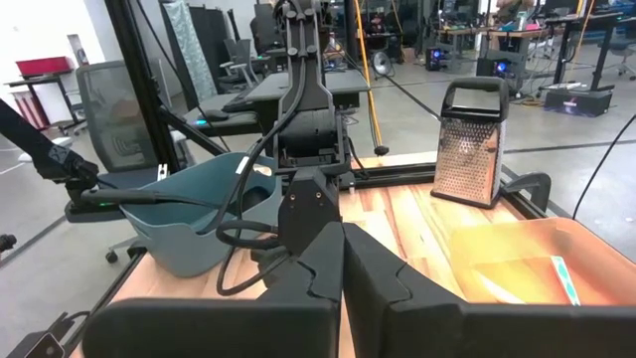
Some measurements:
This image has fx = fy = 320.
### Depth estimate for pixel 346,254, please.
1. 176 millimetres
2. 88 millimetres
2.

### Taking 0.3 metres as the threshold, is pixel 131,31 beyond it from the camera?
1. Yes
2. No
1.

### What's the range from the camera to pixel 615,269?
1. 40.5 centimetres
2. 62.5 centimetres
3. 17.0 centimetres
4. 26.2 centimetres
1.

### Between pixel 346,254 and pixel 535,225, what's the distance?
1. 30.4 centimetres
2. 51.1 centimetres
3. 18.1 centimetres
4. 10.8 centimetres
2.

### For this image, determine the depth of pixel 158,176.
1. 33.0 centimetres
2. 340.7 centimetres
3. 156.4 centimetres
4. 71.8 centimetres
4.

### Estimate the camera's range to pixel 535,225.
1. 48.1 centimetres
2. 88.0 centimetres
1.

